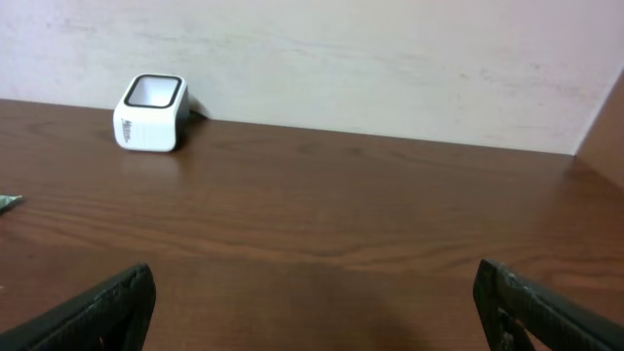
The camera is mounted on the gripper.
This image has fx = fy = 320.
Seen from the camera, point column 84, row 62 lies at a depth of 55.7 cm.
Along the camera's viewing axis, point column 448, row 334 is 26.7 cm out.
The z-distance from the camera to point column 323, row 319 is 26.8 cm.
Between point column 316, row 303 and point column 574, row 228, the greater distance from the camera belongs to point column 574, row 228.
